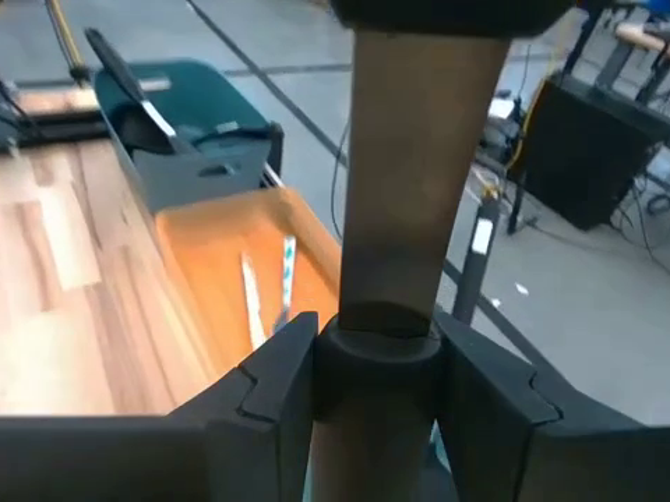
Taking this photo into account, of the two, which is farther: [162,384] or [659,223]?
[659,223]

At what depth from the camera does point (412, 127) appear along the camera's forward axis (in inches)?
2.78

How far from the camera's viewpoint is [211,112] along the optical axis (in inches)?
29.54

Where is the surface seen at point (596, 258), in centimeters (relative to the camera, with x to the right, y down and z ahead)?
(126.5, 3.7, 216.5)

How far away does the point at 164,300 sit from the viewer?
52.5cm

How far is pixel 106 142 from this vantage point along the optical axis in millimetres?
730

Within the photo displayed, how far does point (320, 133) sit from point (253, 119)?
81.12 inches

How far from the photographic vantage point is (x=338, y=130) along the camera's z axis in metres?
2.71

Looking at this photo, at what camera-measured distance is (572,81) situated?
7.270ft

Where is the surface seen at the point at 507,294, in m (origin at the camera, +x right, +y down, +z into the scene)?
(0.721, 0.184, 1.883)

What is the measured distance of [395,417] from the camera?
0.288 feet

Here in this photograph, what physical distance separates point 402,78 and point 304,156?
7.986 feet

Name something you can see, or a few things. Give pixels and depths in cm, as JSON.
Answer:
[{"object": "blade", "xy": [419, 155], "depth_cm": 7.3}, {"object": "handle", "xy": [377, 350], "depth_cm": 8.6}]

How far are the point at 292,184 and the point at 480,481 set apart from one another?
86.97 inches

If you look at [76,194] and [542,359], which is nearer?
[76,194]

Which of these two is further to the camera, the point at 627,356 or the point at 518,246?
the point at 518,246

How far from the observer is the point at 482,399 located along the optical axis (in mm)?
73

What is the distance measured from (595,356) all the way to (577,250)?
0.66 meters
